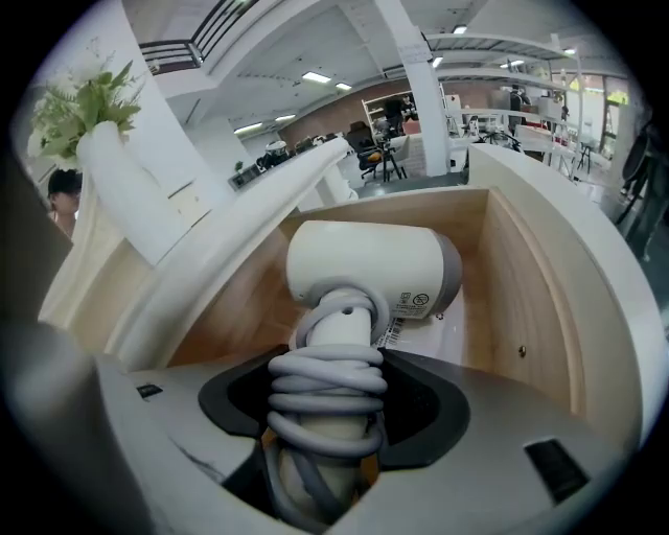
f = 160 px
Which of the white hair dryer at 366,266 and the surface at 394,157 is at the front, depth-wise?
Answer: white hair dryer at 366,266
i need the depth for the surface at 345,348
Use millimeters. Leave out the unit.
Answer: 67
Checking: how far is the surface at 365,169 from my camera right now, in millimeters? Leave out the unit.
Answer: 2401
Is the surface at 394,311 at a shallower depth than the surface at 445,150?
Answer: yes
